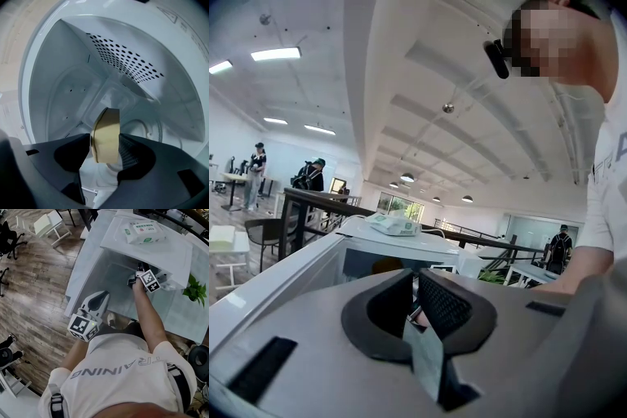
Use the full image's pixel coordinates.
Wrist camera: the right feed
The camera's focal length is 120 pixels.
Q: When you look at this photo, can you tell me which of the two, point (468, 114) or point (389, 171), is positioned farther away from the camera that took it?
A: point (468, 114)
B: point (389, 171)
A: B
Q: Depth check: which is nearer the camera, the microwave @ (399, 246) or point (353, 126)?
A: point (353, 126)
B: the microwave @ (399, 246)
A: B
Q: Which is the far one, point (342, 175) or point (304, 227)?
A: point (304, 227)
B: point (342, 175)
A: B
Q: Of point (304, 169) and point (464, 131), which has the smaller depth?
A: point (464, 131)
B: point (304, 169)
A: B
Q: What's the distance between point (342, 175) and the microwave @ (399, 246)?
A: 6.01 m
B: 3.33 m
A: A
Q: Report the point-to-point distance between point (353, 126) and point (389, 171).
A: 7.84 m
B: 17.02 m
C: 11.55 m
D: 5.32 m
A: D
